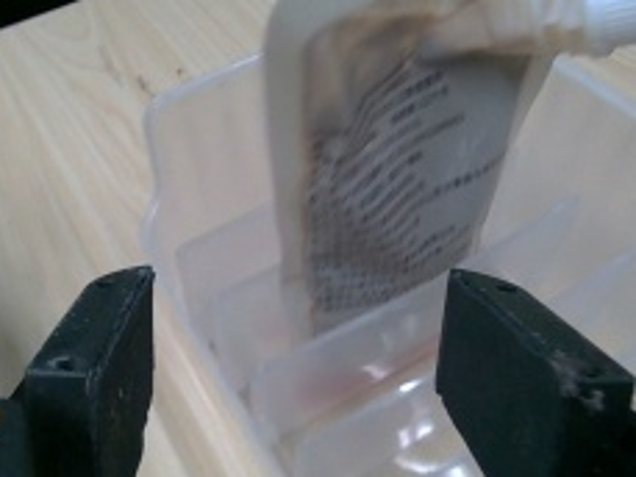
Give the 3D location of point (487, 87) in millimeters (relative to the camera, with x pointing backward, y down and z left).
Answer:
(-160, -38, -42)

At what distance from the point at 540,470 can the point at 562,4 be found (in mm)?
94

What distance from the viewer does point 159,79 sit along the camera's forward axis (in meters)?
0.357

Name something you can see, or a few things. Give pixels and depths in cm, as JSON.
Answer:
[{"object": "spouted pouch", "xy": [392, 167], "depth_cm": 15.8}]

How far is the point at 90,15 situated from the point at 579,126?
0.329 metres

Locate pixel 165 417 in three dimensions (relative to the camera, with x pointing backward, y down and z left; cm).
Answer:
(-22.6, 7.0, 5.9)

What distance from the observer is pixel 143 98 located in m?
0.346

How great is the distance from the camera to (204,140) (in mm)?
219

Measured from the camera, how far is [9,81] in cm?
35.7

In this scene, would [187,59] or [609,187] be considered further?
[187,59]

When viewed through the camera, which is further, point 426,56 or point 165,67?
point 165,67

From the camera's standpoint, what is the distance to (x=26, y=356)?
240 mm

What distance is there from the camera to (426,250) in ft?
0.636

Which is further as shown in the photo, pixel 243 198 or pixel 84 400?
pixel 243 198

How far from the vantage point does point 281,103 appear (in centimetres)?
12.0

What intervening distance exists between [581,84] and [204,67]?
226 mm

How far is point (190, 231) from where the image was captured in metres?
0.236
